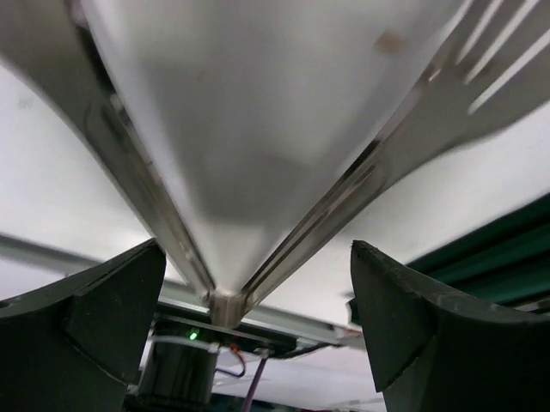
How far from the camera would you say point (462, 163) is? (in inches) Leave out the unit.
5
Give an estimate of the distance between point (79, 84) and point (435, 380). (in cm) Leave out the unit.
12
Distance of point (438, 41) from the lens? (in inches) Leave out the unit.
3
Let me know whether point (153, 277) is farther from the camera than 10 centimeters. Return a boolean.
True
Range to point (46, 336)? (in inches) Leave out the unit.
3
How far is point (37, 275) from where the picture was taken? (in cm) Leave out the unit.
25
